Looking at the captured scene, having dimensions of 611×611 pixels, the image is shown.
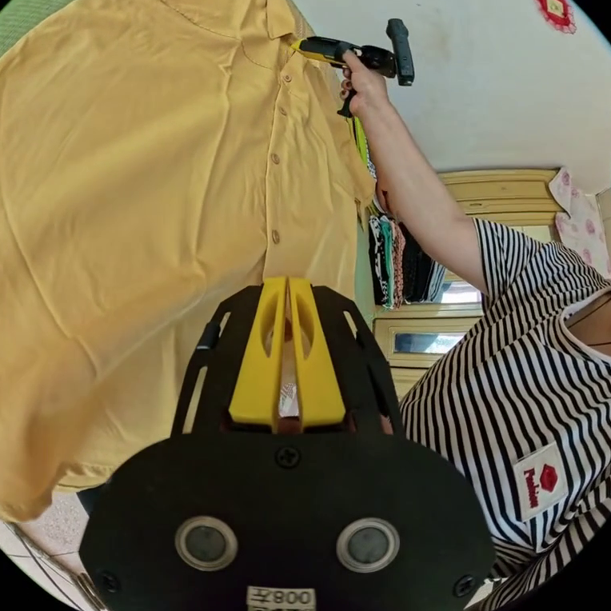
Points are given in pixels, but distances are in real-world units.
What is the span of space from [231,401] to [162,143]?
0.581 feet

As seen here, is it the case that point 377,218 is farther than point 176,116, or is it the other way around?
point 377,218

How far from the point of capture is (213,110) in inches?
5.89

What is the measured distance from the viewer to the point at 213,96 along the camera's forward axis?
147mm

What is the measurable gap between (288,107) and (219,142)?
7.96 inches

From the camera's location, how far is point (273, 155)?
24.0 centimetres

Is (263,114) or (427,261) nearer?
(263,114)

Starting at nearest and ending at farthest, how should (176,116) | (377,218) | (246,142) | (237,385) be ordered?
(237,385) → (176,116) → (246,142) → (377,218)

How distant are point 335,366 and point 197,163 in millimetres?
184

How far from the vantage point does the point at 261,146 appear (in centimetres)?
22.0

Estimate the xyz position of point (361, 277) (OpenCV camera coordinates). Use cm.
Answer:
(16.5, -8.2, 64.9)

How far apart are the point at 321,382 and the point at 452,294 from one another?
1.852m

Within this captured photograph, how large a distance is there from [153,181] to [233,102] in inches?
5.68

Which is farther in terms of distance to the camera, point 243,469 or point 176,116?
point 176,116

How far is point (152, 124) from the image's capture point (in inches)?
4.12

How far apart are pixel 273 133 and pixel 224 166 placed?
0.398ft

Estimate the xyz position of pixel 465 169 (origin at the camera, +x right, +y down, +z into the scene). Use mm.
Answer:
(1232, -983, 1247)

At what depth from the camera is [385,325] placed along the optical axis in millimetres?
1765

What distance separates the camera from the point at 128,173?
0.327 ft

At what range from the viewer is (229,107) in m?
0.166

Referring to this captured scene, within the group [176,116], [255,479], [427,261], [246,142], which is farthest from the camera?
[427,261]

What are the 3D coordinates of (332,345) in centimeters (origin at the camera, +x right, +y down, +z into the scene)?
(1.0, 1.6, 8.6)

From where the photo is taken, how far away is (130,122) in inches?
3.54
